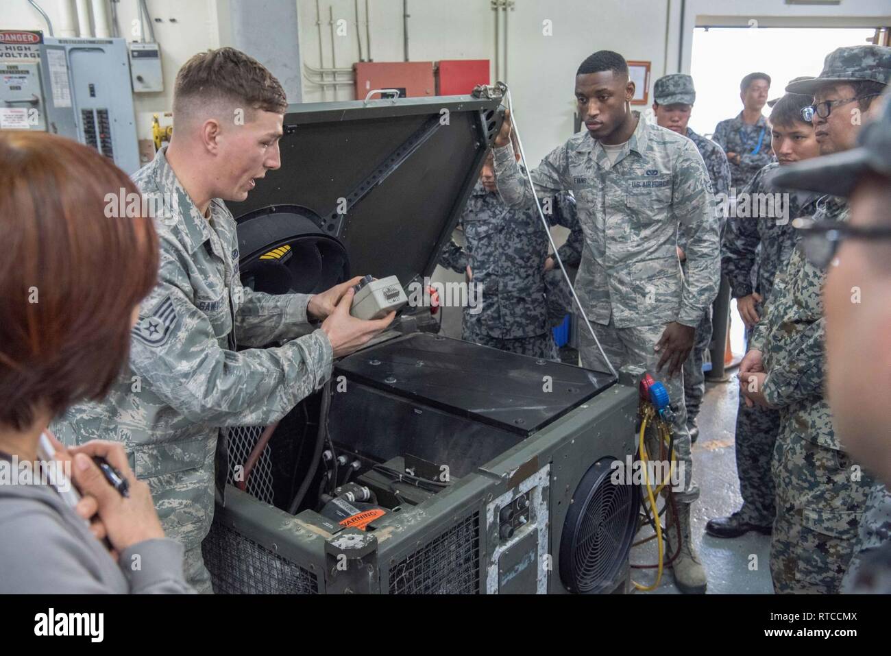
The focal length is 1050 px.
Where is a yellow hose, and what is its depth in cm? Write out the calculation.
Pixel: (652, 507)
Edges: (645, 409), (654, 589)
Size in pixels = √((654 - 645)² + (589 - 409)²) = 180 px
Real size ≈ 42.7 cm
Distance = focal length · real size / size in pixels = 1050 · 42.7 / 180 = 249.1 cm
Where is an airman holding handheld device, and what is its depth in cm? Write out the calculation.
Pixel: (214, 306)
Edges: (187, 578), (240, 53)
Size in pixels = √((240 - 187)² + (578 - 53)²) = 528 px
Real size ≈ 99.8 cm
Distance = focal length · real size / size in pixels = 1050 · 99.8 / 528 = 198.5 cm
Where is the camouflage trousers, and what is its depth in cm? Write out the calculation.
Pixel: (645, 358)
Edges: (609, 319), (698, 494)
Size in pixels = √((698 - 609)² + (494 - 319)²) = 196 px
Real size ≈ 57.4 cm
Distance = focal length · real size / size in pixels = 1050 · 57.4 / 196 = 307.5 cm
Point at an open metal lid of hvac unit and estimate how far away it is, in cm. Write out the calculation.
Pixel: (364, 190)
Edges: (241, 258), (498, 113)
Size in pixels = √((498 - 241)² + (258 - 113)²) = 295 px
Real size ≈ 66.1 cm
Distance = focal length · real size / size in pixels = 1050 · 66.1 / 295 = 235.3 cm
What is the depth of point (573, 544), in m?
2.28
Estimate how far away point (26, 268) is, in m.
1.42
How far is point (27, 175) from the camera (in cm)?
142.7
